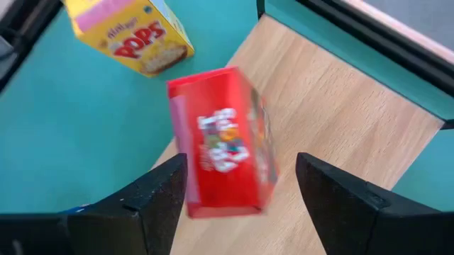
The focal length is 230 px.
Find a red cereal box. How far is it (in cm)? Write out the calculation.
Location: (220, 117)
Edges: (212, 71), (236, 214)
Apparent size = √((236 - 212)² + (214 - 71)²) = 145 px
Actual size ≈ 7.3 cm
Distance from the camera = focal length · actual size / apparent size = 230 · 7.3 / 145 = 11.6 cm
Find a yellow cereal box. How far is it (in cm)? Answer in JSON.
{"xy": [131, 28], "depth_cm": 20.8}
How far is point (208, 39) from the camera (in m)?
0.29
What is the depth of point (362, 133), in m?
0.22
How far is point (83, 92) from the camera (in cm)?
32.0
